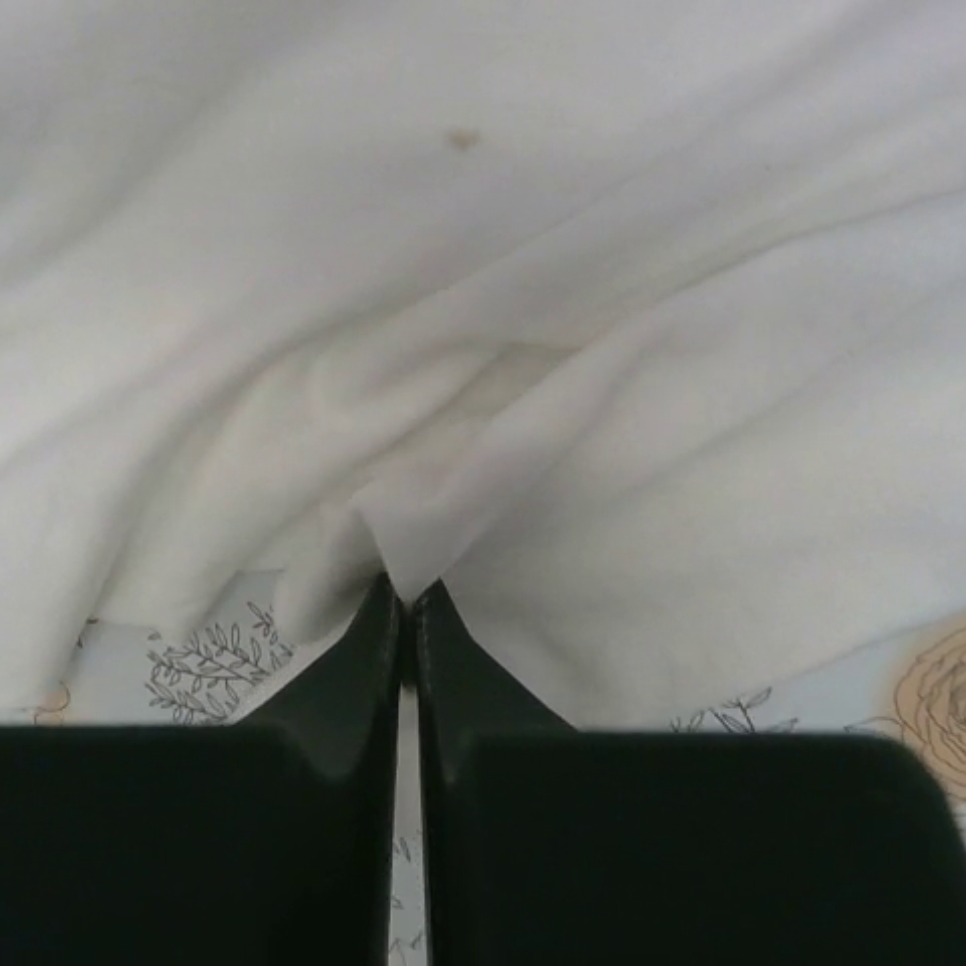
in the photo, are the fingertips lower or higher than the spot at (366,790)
higher

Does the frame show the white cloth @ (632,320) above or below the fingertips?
above

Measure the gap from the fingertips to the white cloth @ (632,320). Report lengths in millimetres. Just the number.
67

